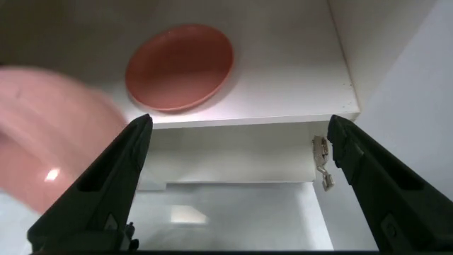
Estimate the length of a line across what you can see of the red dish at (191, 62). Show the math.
Actual size ≈ 15.3 cm
Endpoints: (130, 93), (230, 43)
Size in pixels = √((230 − 130)² + (93 − 43)²) = 112 px
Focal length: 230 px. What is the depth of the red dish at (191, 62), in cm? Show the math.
Distance from the camera = focal length × actual size / size in pixels = 230 × 15.3 / 112 = 31.4 cm
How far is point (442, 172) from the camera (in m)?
0.168
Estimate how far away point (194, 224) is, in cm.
62.2
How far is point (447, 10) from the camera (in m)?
0.146
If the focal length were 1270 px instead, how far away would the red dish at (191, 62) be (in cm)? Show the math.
Distance from the camera = focal length × actual size / size in pixels = 1270 × 15.3 / 112 = 173.5 cm
